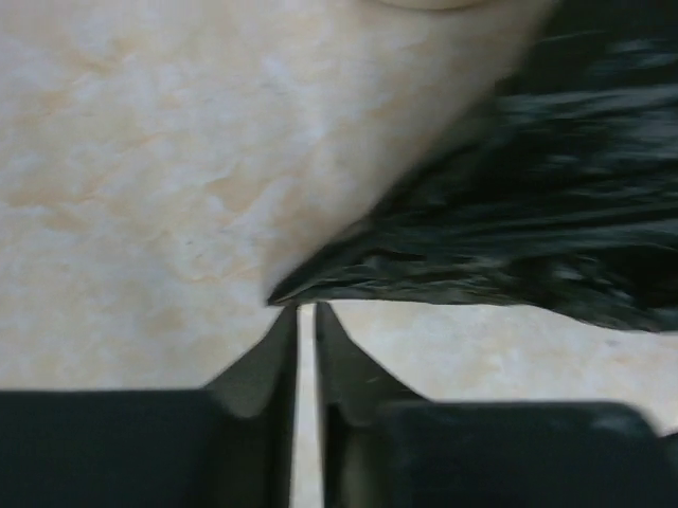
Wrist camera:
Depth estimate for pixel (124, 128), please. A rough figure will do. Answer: 27 cm
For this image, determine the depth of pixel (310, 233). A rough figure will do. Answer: 30 cm
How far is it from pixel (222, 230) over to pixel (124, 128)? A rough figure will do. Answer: 9 cm
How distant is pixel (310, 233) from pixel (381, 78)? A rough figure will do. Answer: 11 cm
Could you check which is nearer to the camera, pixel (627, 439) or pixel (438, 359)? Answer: Pixel (627, 439)
